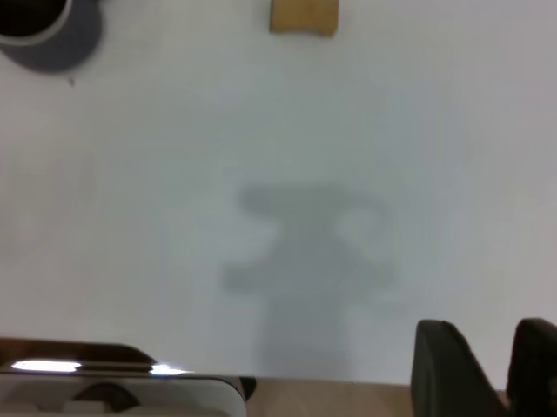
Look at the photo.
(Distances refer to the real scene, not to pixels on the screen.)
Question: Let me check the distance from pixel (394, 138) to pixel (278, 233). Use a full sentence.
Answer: The segment joining pixel (394, 138) and pixel (278, 233) has a length of 5.9 inches.

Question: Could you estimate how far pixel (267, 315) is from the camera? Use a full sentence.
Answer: In this image, the depth of pixel (267, 315) is roughly 20.4 inches.

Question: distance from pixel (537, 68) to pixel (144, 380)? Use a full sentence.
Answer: The actual distance between pixel (537, 68) and pixel (144, 380) is close to 19.5 inches.

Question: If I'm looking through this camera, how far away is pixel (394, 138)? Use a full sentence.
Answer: Seen from the camera, pixel (394, 138) lies at a depth of 20.8 inches.

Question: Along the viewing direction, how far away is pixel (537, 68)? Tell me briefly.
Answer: Measured from the camera, pixel (537, 68) is 21.3 inches away.

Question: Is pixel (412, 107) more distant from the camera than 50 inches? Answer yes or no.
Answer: No

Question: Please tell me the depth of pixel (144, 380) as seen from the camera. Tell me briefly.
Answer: The camera's distance to pixel (144, 380) comes out to 19.9 inches.

